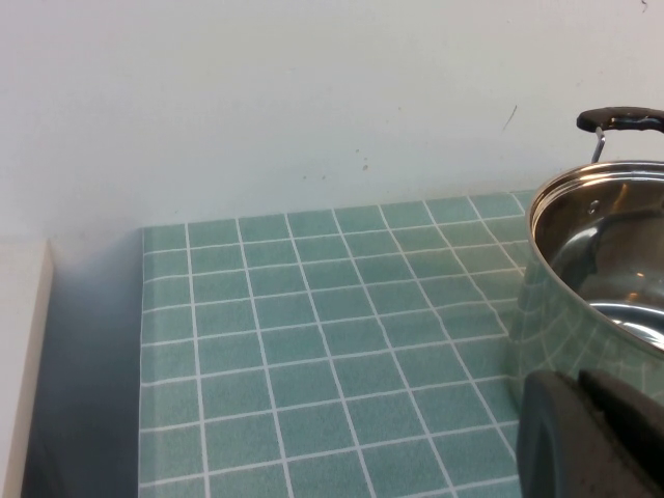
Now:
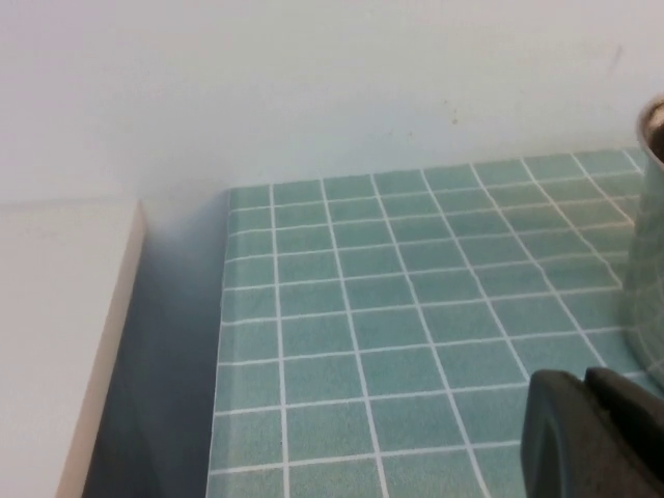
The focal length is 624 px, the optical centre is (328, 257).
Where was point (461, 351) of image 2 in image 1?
[369, 405]
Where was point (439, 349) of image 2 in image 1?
[349, 403]
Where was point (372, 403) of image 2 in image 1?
[290, 464]
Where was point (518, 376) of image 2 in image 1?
[418, 428]
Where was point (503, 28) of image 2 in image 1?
[406, 85]
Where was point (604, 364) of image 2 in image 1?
[492, 415]
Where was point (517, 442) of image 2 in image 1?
[417, 494]
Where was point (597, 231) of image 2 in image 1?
[488, 277]
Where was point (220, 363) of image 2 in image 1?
[141, 430]
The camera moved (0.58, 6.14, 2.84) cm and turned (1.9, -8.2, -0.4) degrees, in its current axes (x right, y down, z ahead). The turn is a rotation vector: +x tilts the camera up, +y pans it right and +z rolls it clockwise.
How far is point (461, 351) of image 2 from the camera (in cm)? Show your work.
Match in image 1: (369, 405)
Lens distortion: small
Without the rotation = (369, 405) rotated by (-1.9, 8.2, 0.4) degrees = (460, 431)
Shift in y = 431 - 351 = 80 px
Pixels from centre = 431 - 257 = 174 px
Depth = (focal length × move down - pixels from centre × move ahead) / shift = (624 × 6.14 - 174 × 2.84) / 80 = (3831.36 - 494.16) / 80 = 3337.2 / 80 = 41.7 cm
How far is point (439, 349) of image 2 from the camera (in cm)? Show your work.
Match in image 1: (349, 403)
Lens distortion: small
Without the rotation = (349, 403) rotated by (-1.9, 8.2, 0.4) degrees = (439, 428)
Shift in y = 428 - 349 = 79 px
Pixels from centre = 428 - 257 = 171 px
Depth = (focal length × move down - pixels from centre × move ahead) / shift = (624 × 6.14 - 171 × 2.84) / 79 = (3831.36 - 485.64) / 79 = 3345.72 / 79 = 42.4 cm
